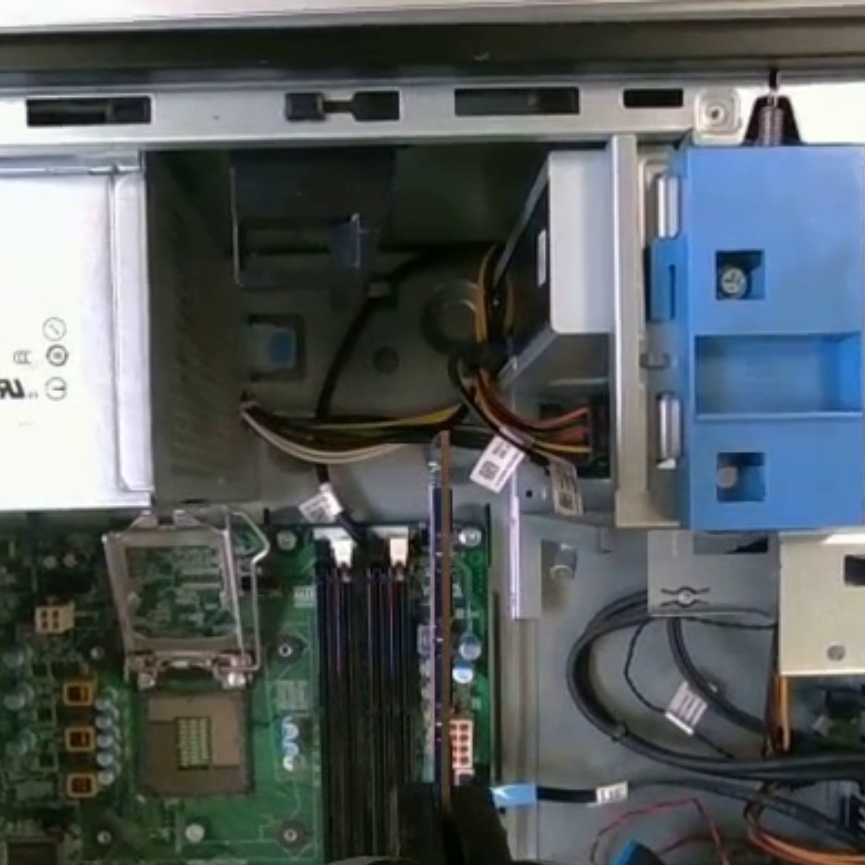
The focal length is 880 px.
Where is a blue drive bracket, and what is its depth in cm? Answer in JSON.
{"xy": [759, 287], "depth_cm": 18.7}
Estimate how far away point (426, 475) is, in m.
0.35
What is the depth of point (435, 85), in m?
0.19
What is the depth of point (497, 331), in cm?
30.3
